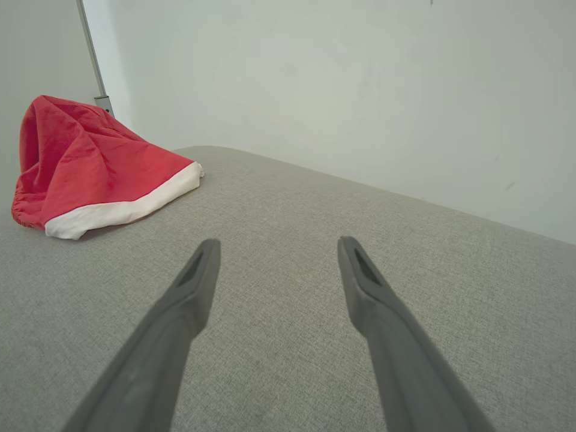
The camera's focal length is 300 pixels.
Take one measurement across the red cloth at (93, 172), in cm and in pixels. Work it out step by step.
Actual span ≈ 17.7 cm
Edges: (20, 158), (158, 186)
Span in the image = √((158 - 20)² + (186 - 158)²) = 141 px
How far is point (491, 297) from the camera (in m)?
0.226
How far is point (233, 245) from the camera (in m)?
0.283
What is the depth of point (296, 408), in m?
0.166
